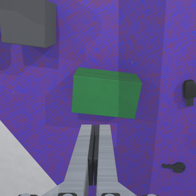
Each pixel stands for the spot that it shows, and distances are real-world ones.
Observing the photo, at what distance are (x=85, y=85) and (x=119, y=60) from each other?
0.191 ft

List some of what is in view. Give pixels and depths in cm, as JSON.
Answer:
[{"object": "plug", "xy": [189, 91], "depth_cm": 22.6}, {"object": "block", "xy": [105, 93], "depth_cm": 20.0}, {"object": "key", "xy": [175, 167], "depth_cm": 28.4}, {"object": "cube", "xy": [28, 22], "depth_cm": 17.1}]

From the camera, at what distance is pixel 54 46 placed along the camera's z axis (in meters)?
0.220

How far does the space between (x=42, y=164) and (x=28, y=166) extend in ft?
3.193

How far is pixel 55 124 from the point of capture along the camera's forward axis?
0.264 meters

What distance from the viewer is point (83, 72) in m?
0.207

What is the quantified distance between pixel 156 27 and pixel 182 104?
0.360 feet

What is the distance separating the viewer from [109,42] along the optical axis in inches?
8.50

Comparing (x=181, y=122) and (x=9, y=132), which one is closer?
(x=181, y=122)

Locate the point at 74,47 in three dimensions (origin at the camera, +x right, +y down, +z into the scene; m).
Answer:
(-0.028, -0.062, 0.220)

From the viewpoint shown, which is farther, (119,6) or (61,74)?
(61,74)

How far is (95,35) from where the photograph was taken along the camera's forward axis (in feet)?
0.699

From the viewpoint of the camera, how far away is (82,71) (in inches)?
8.40

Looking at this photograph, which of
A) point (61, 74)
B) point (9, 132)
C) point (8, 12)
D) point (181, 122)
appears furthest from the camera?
point (9, 132)

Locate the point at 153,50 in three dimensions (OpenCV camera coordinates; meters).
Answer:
(0.068, -0.058, 0.217)

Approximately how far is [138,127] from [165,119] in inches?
1.53

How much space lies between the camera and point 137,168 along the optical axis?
0.957ft

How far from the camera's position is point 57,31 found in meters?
0.213
